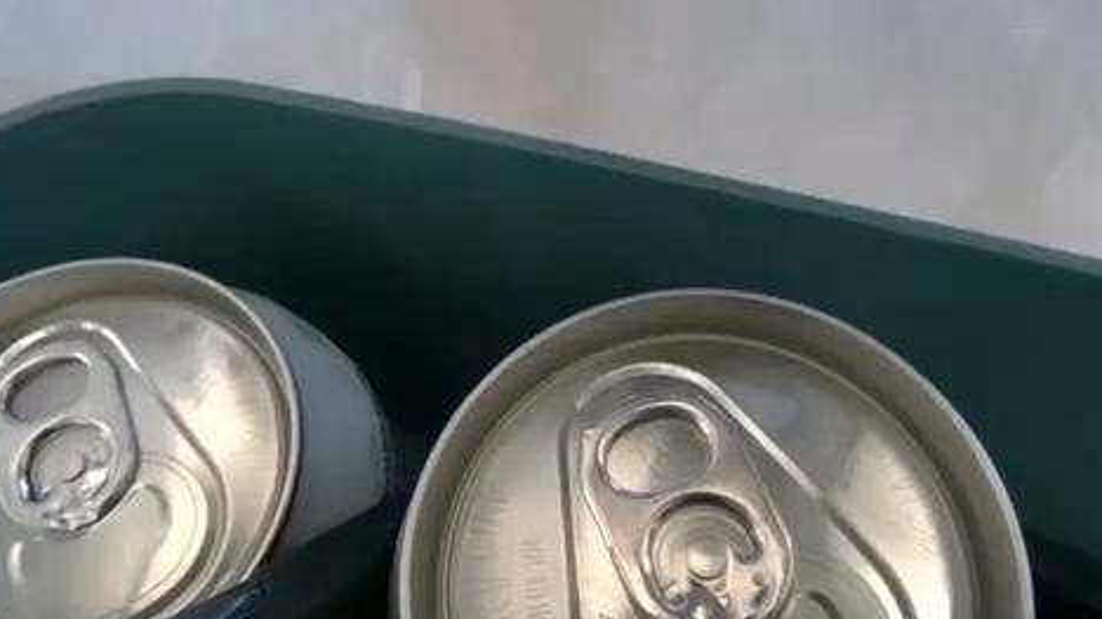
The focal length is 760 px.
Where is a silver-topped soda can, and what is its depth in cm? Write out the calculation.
Position in the image: (712, 617)
Opposite edges: (398, 550), (1020, 547)
Span in the image = √((1020 − 398)² + (550 − 547)²) = 622 px
Real span ≈ 6.1 cm
Depth = focal length × real span ÷ span in the image = 760 × 6.1 ÷ 622 = 7.5 cm
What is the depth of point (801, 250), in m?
0.110
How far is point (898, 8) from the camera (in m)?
0.285
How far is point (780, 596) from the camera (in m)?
0.072
